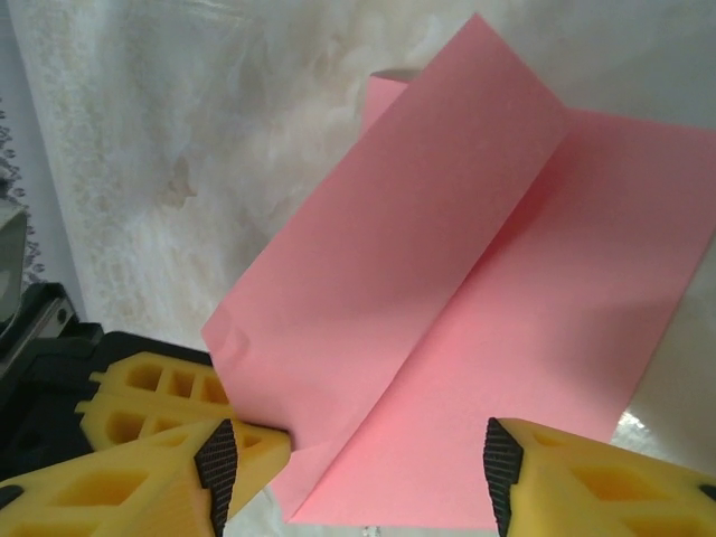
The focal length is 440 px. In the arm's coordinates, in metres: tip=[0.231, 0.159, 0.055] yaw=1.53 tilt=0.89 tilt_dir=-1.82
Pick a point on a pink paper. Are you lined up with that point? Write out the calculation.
Pink paper: at (545, 338)
Where the gripper would land, going straight down: (488, 369)
Gap right in the picture ≈ 0.014 m
Gap up in the picture ≈ 0.015 m
Picture right, in the arm's axes = (cos(yaw), sin(yaw)) = (cos(1.53), sin(1.53)) = (0.041, 0.999)
Picture up, in the arm's axes = (-sin(yaw), cos(yaw)) = (-0.999, 0.041)
Move = gap right * picture right + gap up * picture up = 0.014 * (0.041, 0.999) + 0.015 * (-0.999, 0.041) = (-0.014, 0.015) m
New position = tip + move = (0.231, 0.159) + (-0.014, 0.015) = (0.217, 0.174) m
Distance to move = sqrt((-0.014)^2 + 0.015^2) = 0.021 m
Lined up (within 0.02 m)? 0.021 >= 0.02, so no
